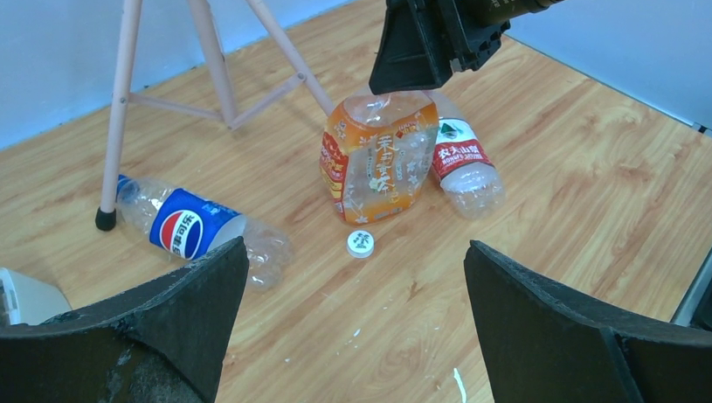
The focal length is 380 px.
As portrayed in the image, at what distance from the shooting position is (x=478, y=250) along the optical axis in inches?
5.28

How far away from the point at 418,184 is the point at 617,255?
24.3 cm

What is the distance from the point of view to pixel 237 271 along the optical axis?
5.31 inches

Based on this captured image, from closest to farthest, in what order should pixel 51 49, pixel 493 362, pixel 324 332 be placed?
pixel 493 362 < pixel 324 332 < pixel 51 49

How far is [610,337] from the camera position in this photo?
6.6 centimetres

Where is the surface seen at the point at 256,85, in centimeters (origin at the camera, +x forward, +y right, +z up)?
(59.4, -15.6, 18.2)

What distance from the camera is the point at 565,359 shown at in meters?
0.079

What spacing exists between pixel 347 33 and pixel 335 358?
22.28 inches

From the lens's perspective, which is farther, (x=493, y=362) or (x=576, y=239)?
(x=576, y=239)

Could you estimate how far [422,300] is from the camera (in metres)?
0.390

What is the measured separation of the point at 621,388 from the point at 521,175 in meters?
0.471

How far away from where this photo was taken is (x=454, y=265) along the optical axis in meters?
0.414

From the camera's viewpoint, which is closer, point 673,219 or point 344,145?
point 344,145

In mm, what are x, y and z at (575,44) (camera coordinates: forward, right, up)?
(696, 409, 294)

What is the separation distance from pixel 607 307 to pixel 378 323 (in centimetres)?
30.4

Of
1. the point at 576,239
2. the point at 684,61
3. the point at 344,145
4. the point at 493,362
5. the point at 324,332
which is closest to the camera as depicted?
the point at 493,362

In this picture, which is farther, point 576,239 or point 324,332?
point 576,239

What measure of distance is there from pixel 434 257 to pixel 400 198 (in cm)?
7.5

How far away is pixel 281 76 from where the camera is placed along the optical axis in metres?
0.608

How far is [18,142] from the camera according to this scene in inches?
20.25

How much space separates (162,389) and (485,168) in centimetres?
40.6

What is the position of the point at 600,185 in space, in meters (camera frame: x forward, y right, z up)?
(0.489, 0.321, 0.021)

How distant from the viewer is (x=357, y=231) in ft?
1.383
